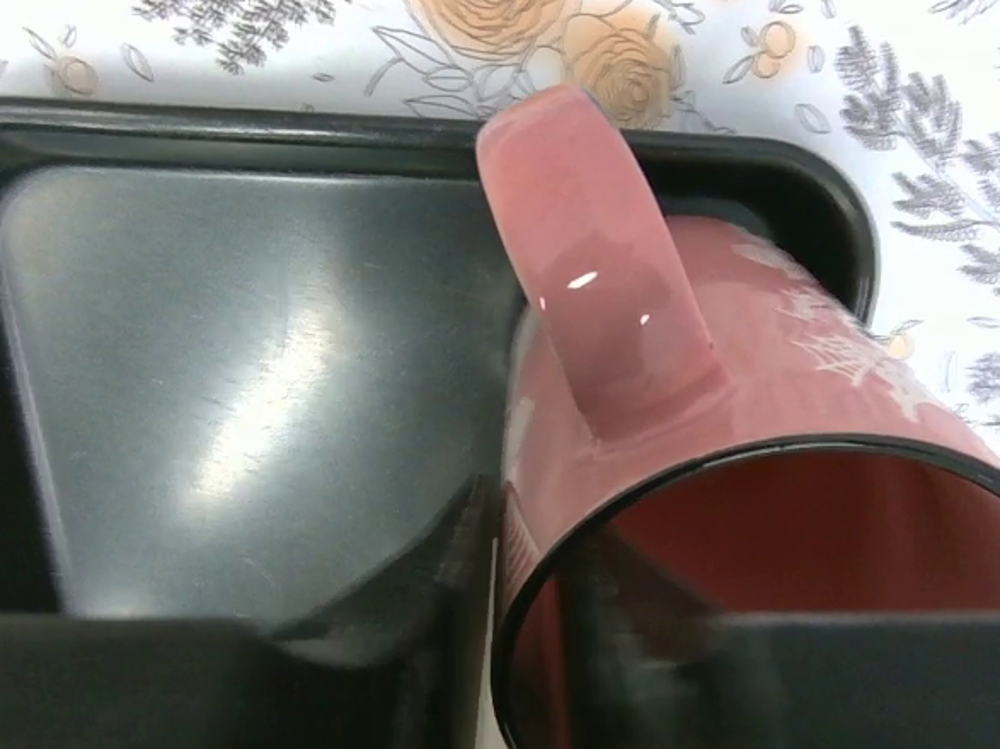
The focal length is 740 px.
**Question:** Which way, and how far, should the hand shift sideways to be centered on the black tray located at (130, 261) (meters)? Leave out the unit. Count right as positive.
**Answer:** -0.101

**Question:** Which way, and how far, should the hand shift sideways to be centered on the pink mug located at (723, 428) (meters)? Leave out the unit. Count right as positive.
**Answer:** 0.026

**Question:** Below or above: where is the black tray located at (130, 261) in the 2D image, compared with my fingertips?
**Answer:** above

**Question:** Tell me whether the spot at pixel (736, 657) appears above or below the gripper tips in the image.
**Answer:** below

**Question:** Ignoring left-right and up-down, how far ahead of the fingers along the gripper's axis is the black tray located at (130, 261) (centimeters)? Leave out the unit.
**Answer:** 6.6

